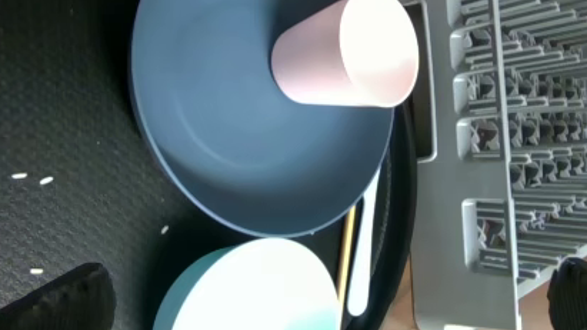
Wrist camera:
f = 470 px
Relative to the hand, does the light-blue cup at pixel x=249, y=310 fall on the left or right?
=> Left.
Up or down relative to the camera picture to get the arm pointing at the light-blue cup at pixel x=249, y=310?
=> Down.
